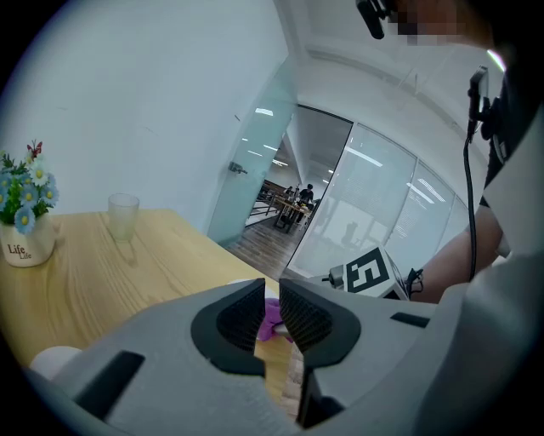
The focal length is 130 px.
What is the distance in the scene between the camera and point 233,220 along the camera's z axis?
155.0 centimetres

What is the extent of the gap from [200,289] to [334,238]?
1753 millimetres

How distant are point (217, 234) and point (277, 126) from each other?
151.8cm

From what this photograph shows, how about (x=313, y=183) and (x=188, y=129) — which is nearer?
(x=188, y=129)

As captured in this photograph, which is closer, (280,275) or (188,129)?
(188,129)

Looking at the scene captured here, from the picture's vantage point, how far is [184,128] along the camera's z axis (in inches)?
22.44

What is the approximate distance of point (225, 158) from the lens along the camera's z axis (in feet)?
3.364

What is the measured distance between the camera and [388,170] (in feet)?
4.489

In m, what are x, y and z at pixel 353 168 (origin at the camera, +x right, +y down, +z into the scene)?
(1.080, -0.641, 1.502)

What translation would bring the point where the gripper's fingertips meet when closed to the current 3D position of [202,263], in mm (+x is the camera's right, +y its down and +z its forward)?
(-196, 75, 199)

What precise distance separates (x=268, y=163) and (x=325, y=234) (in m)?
1.270

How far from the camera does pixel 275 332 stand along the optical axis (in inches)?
6.54

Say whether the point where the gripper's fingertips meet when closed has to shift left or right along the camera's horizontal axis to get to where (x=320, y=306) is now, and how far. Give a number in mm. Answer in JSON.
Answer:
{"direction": "right", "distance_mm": 20}

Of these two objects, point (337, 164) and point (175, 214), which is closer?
point (175, 214)

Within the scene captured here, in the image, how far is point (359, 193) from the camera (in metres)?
1.518

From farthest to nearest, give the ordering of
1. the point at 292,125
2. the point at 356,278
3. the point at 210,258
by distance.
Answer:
the point at 292,125 → the point at 210,258 → the point at 356,278

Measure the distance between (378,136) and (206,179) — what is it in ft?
7.354

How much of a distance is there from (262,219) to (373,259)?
11.154 ft

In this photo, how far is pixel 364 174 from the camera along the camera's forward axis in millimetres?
1474

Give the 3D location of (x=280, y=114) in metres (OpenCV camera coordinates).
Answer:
(0.093, -1.262, 1.354)

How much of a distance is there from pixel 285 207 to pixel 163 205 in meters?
3.231

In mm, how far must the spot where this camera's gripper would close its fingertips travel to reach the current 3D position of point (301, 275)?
1941

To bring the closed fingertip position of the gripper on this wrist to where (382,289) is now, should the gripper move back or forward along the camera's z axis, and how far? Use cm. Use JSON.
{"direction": "back", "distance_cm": 2.0}

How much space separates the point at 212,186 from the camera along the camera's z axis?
3.429 feet

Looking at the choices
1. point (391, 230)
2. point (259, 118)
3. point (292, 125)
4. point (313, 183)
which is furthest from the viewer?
point (313, 183)

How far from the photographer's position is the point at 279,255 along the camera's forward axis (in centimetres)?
210.6

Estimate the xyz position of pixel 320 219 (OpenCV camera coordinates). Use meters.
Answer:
(0.654, 0.045, 1.678)
